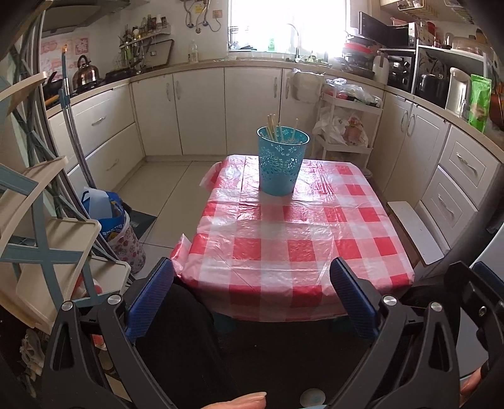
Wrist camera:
Input: The teal perforated basket near <281, 164> width?
Output: 114 millimetres
Input: How long is it, the teal perforated basket near <281, 164>?
Output: 201 millimetres
Input: From where this photo was taken, how far away is the chopsticks near <273, 128>?
Output: 506 millimetres
Input: What's the spatial distance between the teal perforated basket near <281, 164> and the chopsticks near <273, 128>?
Output: 113 millimetres
Input: Quick one: depth of the red-and-white checked cloth near <293, 239>?
Output: 427 millimetres
